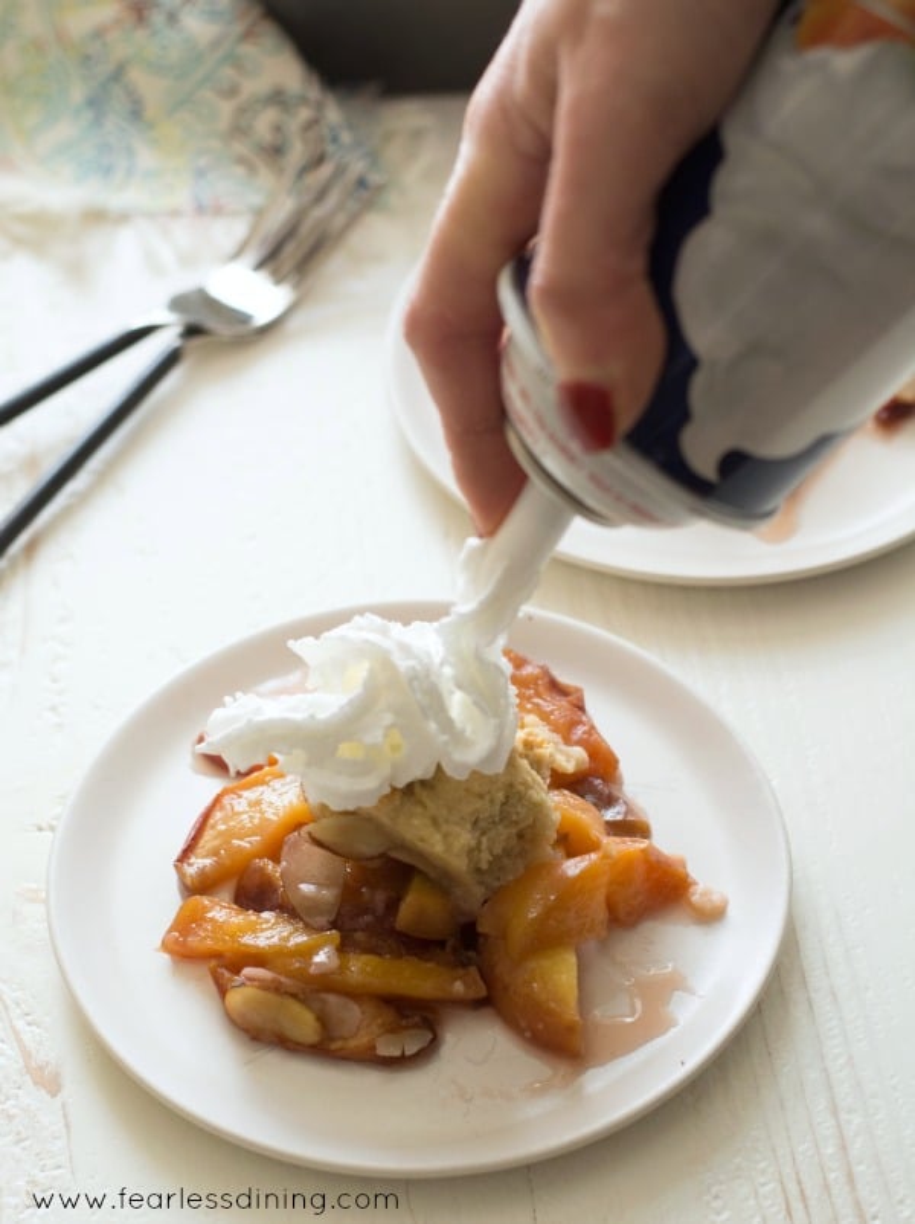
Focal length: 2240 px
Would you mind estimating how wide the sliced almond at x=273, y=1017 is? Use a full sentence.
Side to side, the width of the sliced almond at x=273, y=1017 is about 11 mm.

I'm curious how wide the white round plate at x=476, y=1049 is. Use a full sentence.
To fit around the white round plate at x=476, y=1049, the fingers should spread 161 mm.

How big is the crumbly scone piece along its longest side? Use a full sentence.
A ruler laid along the crumbly scone piece would read about 53 mm.

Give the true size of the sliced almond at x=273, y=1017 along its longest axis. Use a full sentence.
From one end to the other, the sliced almond at x=273, y=1017 is roughly 22 mm.

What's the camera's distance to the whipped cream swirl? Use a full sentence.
The camera is separated from the whipped cream swirl by 486 mm.

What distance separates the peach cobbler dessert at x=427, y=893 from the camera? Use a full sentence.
The peach cobbler dessert at x=427, y=893 appears at a camera distance of 494 mm.

